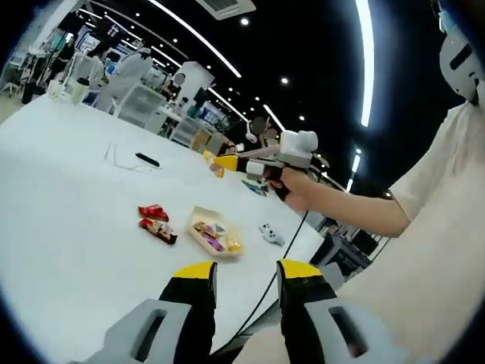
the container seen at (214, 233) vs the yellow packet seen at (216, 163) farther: the container
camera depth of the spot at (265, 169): 31.0 cm
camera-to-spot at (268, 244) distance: 70.7 cm
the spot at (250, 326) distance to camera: 26.5 cm
